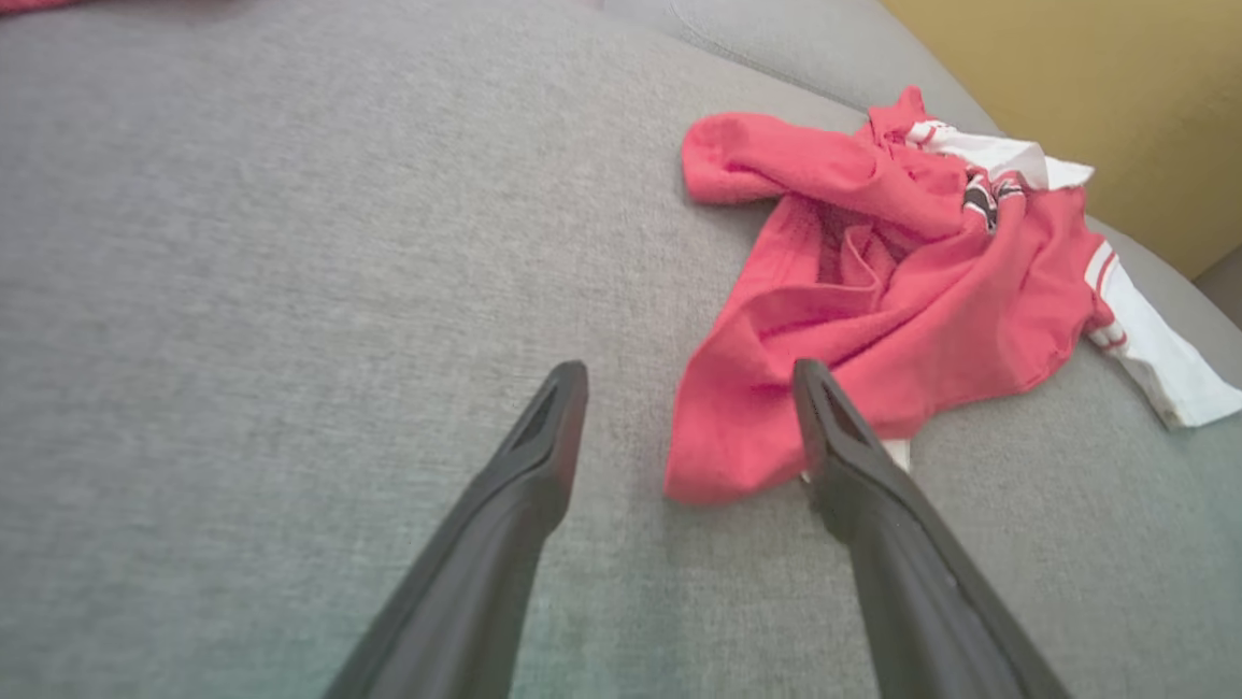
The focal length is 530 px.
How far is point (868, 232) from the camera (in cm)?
19.5
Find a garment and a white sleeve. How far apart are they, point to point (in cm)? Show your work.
Garment: pixel (931, 277), depth ~ 18.6 cm
White sleeve: pixel (1189, 394), depth ~ 27.3 cm
Offset across the image ~ 19.0 cm
Depth offset = 27.3 - 18.6 = 8.7 cm
Distance = sqrt(offset across the image**2 + depth offset**2) = sqrt(19.0**2 + 8.7**2) = 20.9 cm
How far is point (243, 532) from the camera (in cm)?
9.5
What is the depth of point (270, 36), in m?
0.178
